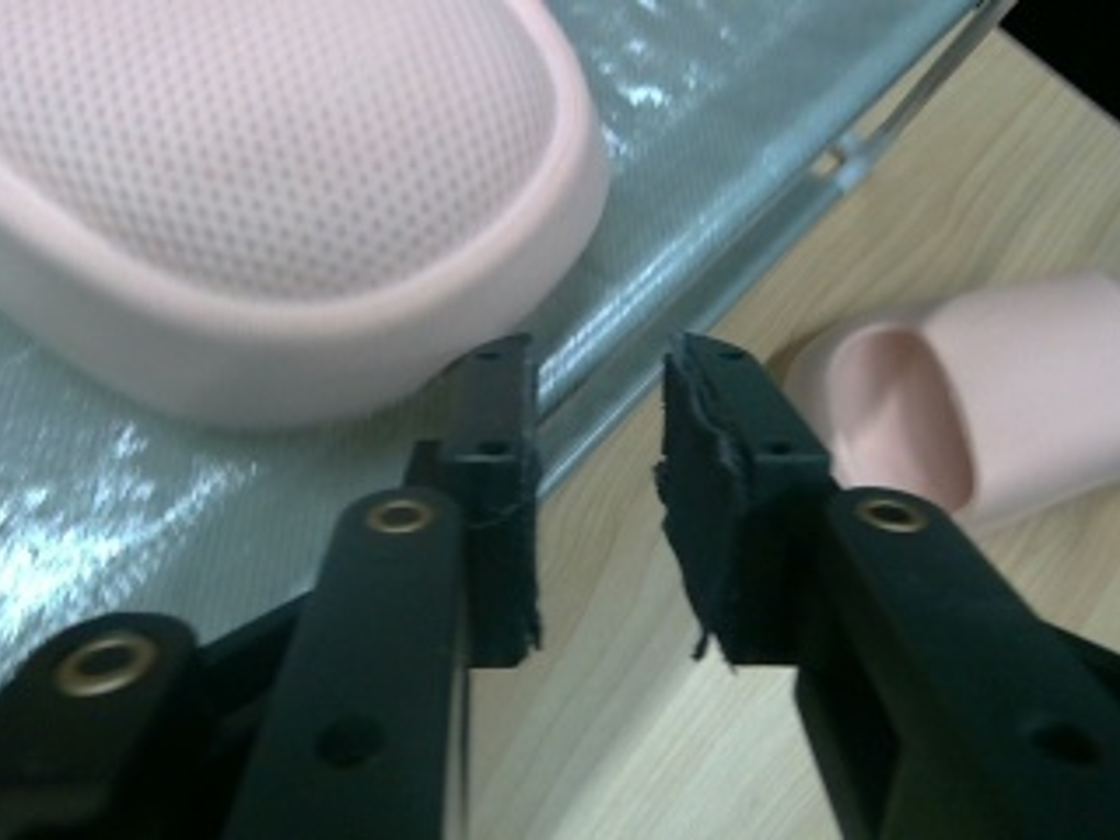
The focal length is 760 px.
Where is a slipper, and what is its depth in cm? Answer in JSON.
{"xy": [992, 400], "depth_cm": 28.5}
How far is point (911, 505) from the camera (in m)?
0.079
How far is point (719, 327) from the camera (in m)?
0.344
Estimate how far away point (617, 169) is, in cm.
13.1
